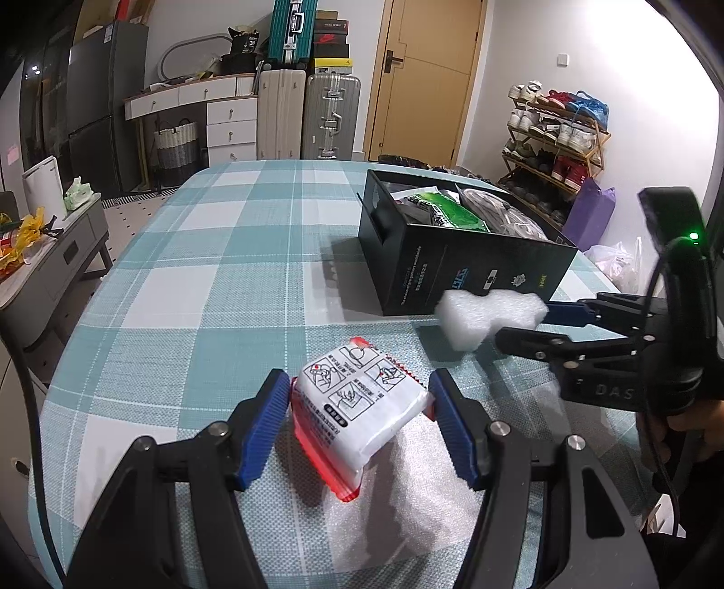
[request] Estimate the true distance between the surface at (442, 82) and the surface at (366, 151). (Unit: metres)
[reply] 0.985 metres
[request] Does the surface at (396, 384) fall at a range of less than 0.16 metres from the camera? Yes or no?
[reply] yes
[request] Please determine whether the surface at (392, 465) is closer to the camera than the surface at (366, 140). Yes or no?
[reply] yes
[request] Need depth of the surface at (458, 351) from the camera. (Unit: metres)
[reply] 0.187 metres
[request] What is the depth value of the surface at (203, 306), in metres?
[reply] 0.184 metres
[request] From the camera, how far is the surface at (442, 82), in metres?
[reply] 1.812 metres
